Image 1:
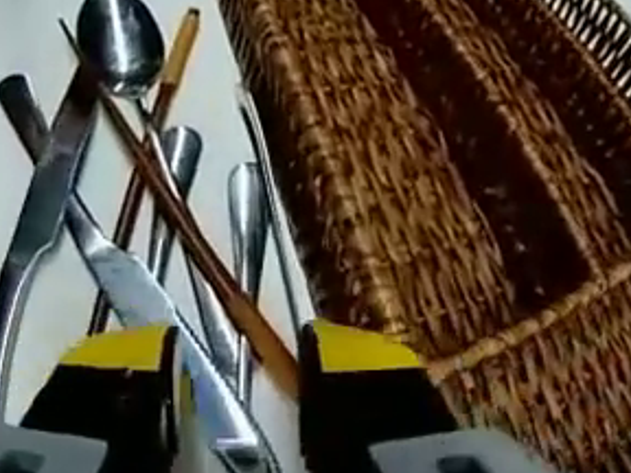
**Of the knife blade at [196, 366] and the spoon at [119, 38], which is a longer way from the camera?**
The spoon.

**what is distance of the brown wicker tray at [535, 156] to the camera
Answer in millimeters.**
166 mm.

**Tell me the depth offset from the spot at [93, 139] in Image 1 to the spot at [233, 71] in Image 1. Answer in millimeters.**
36 mm.

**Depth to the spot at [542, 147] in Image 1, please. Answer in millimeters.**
226 mm.

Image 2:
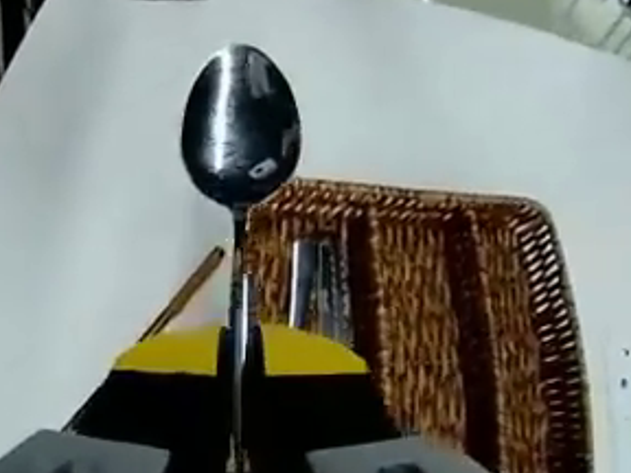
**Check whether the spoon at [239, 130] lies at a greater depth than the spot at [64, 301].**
No.

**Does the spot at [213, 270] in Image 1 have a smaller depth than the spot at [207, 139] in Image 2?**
No.

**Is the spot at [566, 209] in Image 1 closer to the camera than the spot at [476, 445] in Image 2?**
Yes.

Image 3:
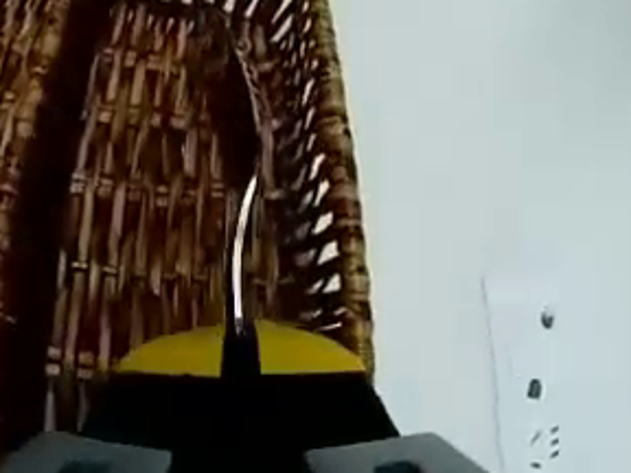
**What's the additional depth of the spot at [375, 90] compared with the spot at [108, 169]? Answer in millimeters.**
65 mm.

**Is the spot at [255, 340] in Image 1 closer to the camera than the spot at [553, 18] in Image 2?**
Yes.

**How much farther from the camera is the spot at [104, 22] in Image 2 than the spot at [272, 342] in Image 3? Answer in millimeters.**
284 mm.

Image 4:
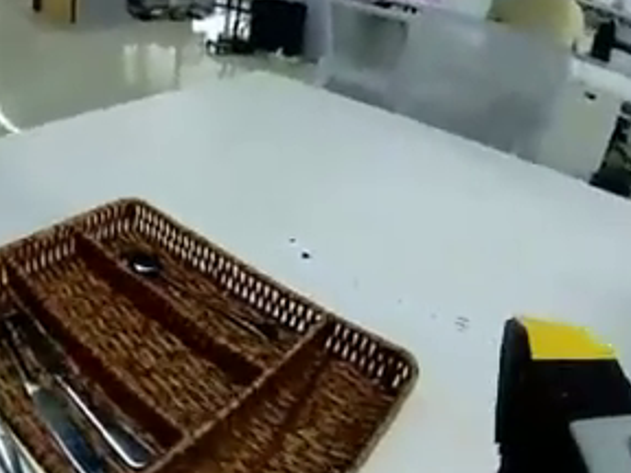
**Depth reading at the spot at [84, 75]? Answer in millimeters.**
3218 mm.

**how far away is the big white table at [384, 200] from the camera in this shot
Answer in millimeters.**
696 mm.

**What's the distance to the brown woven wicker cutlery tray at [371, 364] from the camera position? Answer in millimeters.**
406 mm.

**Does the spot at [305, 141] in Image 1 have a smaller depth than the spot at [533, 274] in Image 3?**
Yes.

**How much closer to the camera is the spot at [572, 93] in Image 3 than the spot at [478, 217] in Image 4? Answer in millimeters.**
424 mm.

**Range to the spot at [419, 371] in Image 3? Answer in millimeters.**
167 mm.

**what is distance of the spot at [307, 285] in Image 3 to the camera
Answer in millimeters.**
138 mm.

